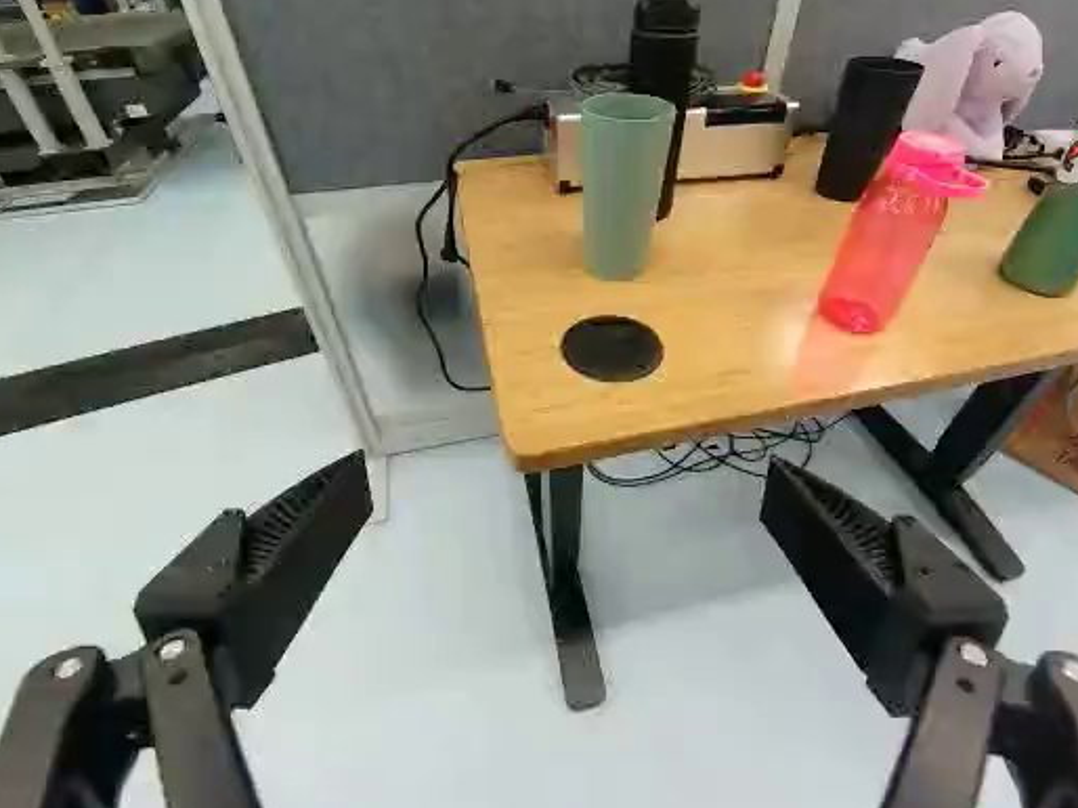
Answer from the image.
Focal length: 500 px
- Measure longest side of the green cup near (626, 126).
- Approx. 18cm.
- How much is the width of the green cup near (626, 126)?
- Approx. 7cm.
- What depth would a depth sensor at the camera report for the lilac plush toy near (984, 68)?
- Approx. 71cm.
